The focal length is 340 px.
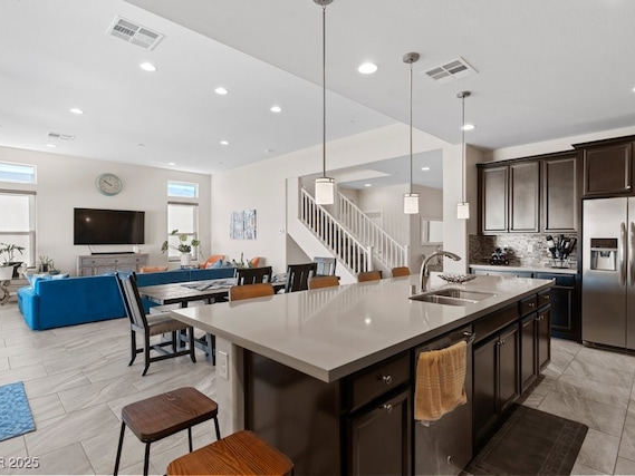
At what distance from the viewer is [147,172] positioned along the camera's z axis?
9.73 meters

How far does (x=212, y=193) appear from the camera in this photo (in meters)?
10.9

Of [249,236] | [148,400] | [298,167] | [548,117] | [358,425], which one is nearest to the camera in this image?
[358,425]

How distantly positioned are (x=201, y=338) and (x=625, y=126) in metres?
5.86

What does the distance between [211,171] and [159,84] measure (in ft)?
19.8

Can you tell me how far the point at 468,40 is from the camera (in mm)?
2430

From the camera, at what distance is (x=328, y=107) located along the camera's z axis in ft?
16.5

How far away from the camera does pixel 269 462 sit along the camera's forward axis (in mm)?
1184

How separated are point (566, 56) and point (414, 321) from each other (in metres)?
2.50

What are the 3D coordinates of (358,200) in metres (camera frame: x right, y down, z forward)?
(1.28, -1.16, 10.52)

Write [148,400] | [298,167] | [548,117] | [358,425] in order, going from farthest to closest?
1. [298,167]
2. [548,117]
3. [148,400]
4. [358,425]

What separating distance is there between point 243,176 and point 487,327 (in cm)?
835

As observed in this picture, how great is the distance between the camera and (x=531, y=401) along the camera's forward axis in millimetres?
2790

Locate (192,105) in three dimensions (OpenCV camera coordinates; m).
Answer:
(-1.81, -1.93, 5.09)

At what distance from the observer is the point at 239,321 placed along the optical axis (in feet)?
5.74

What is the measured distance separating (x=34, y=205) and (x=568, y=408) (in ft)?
34.1

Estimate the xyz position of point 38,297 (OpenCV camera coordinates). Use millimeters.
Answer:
(-3852, 819, 4948)

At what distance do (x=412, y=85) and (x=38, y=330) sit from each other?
5.80 metres

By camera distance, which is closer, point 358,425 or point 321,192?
point 358,425

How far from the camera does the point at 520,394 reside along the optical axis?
2.59 metres

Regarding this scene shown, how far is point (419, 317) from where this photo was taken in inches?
71.4

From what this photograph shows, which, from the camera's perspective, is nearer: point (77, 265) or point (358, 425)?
point (358, 425)

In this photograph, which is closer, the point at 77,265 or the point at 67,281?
the point at 67,281
